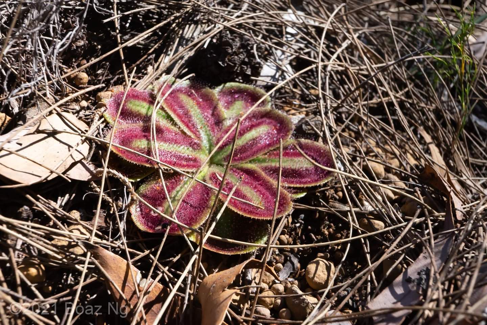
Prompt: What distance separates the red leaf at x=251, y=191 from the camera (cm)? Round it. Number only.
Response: 17

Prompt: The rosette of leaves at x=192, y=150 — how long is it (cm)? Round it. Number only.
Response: 8

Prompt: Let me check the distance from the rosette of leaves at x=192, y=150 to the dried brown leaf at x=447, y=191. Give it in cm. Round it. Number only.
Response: 9

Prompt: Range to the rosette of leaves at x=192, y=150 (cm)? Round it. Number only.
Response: 18

